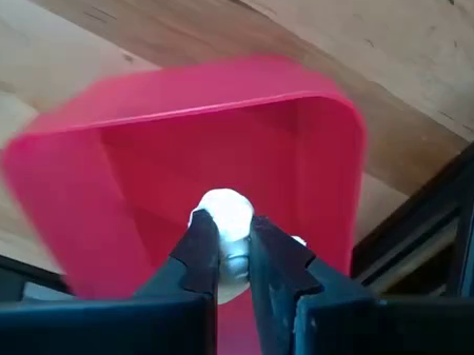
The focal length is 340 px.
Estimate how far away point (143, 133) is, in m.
0.19
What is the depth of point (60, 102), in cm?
17.8
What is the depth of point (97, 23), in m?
0.15
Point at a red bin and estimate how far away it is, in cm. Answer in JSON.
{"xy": [244, 125], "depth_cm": 18.2}
